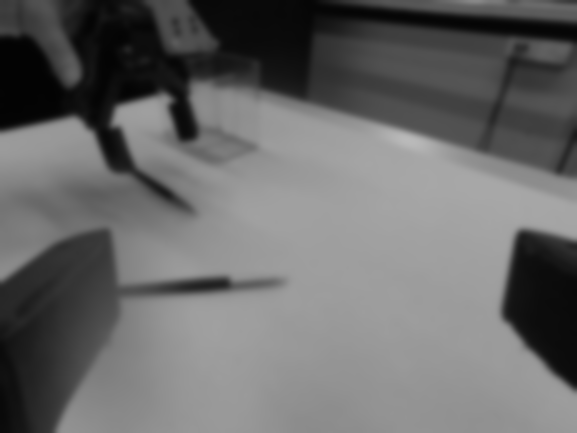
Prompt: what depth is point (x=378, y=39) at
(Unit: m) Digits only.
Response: 1.622

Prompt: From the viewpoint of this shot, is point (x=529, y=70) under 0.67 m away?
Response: No

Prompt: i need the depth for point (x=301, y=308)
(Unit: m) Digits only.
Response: 0.266

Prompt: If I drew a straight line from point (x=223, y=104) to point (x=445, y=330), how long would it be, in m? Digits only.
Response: 0.307

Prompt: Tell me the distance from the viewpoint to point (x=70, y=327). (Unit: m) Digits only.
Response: 0.065

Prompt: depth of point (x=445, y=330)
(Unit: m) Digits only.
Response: 0.253

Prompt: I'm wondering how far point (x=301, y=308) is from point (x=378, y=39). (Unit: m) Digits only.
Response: 1.600

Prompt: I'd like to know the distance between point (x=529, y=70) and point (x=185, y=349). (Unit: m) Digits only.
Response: 1.501

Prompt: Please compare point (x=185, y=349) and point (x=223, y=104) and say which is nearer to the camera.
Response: point (x=185, y=349)

